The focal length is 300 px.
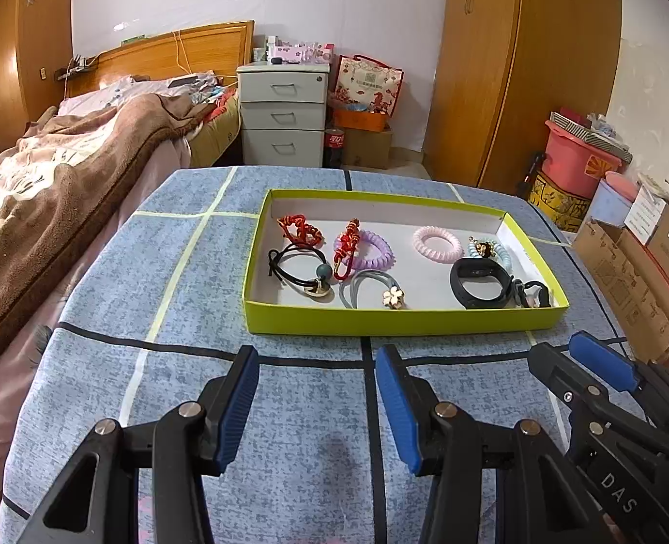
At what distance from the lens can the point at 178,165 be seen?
688mm

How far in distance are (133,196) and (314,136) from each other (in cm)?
93.7

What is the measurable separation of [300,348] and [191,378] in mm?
76

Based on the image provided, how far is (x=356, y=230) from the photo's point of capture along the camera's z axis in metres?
0.264

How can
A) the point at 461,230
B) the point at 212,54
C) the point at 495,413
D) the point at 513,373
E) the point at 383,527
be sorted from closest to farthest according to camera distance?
the point at 383,527 → the point at 495,413 → the point at 513,373 → the point at 461,230 → the point at 212,54

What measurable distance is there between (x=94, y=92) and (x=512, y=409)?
2.189m

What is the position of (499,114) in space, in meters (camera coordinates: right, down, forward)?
(0.596, -0.558, 0.833)

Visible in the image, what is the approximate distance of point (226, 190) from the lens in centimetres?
34.0

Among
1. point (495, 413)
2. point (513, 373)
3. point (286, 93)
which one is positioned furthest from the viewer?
point (286, 93)

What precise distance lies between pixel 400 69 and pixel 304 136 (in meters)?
0.670

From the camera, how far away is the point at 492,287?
0.258 metres

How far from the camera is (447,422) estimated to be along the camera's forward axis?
0.069m

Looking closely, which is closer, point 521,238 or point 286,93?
point 521,238

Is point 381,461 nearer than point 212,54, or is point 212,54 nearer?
point 381,461

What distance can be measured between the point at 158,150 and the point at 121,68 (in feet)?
4.696

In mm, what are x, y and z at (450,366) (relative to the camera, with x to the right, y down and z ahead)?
(84, 67, 195)

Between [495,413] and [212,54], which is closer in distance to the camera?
[495,413]

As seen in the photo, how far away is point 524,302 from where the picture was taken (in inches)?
9.13

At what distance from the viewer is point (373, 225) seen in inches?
12.19

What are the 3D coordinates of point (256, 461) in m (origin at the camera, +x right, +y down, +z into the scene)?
(-0.042, 0.106, 0.138)

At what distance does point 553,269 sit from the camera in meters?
0.294

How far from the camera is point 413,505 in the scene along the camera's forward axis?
0.406ft

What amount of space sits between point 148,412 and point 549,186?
3.981 feet
